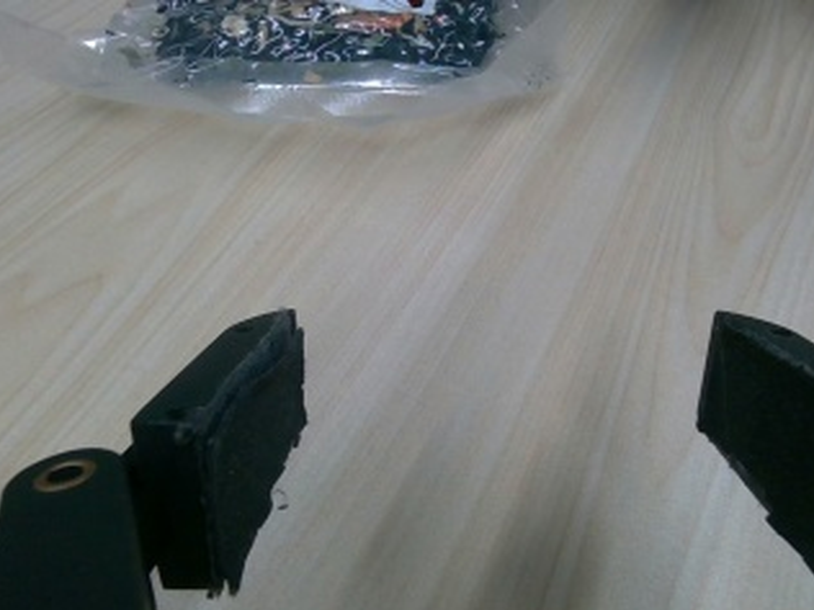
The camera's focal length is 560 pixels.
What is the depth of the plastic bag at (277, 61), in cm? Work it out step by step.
Real size ≈ 21.9 cm
Edges: (11, 61), (552, 61)
Size in pixels = 552 - 11 = 541 px
Depth = focal length * real size / size in pixels = 560 * 21.9 / 541 = 22.7 cm
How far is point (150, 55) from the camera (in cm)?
22.5
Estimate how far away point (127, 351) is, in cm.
15.6
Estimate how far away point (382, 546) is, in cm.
12.9
